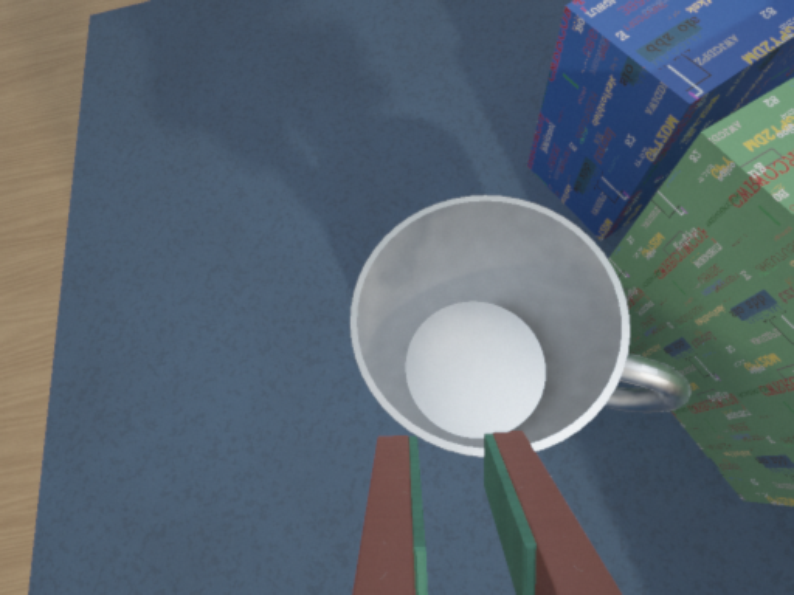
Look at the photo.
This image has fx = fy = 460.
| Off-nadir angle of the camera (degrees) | 22 |
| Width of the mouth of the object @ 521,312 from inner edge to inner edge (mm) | 88 |
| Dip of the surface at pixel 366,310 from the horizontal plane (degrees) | 88 |
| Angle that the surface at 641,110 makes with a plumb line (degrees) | 0 |
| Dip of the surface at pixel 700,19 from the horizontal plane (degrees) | 0 |
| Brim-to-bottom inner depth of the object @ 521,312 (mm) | 86 |
